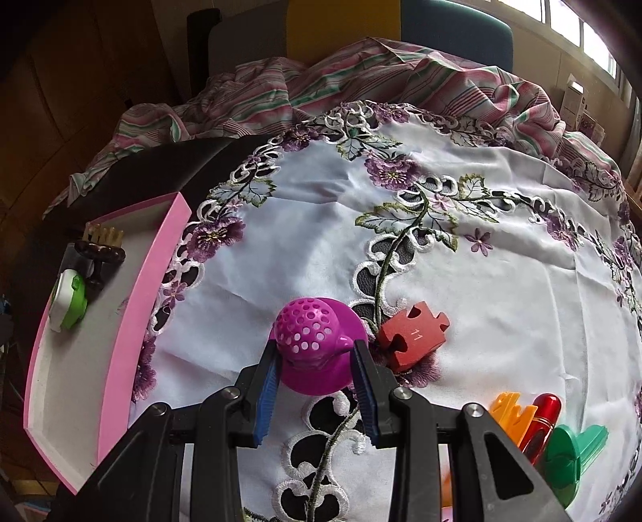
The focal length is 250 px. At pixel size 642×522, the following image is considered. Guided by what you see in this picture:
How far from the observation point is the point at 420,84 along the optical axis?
313mm

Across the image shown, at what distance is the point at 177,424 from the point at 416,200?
0.804 ft

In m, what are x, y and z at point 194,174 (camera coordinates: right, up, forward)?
(-0.175, 0.153, 0.301)

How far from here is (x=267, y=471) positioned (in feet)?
0.364

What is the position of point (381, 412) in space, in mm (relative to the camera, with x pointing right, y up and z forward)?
(21, -41, 67)

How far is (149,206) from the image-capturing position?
0.217 meters

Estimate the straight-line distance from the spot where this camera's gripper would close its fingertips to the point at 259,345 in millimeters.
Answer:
46

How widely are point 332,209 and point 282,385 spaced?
0.153 metres

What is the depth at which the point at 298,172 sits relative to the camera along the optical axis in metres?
0.252

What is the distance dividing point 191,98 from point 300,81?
555 mm

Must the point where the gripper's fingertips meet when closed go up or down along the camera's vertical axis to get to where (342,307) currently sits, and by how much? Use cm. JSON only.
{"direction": "up", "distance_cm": 2.2}

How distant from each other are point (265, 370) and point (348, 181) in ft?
0.676

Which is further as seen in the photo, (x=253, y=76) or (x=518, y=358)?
(x=253, y=76)

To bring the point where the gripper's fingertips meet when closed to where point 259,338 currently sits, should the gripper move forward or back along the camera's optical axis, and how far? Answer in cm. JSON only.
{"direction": "forward", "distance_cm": 2.8}

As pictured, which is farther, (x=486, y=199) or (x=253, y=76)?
(x=253, y=76)

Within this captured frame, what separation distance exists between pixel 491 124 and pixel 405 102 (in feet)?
0.529

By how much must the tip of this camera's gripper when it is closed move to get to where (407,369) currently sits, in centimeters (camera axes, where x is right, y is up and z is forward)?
(5.5, -1.8, 0.8)

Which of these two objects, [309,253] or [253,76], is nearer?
[309,253]

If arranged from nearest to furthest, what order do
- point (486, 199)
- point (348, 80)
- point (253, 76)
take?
1. point (486, 199)
2. point (348, 80)
3. point (253, 76)

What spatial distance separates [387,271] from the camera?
0.586 feet

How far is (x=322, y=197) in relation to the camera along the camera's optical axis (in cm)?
22.6

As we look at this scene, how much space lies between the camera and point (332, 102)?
436 millimetres

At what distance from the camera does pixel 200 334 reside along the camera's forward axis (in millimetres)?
160

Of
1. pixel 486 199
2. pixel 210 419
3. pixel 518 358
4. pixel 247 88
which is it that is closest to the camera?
pixel 210 419

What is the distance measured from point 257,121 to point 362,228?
0.411 metres

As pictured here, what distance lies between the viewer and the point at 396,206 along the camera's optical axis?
0.212 meters

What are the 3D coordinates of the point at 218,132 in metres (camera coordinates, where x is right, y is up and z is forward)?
(-0.200, 0.306, 0.415)
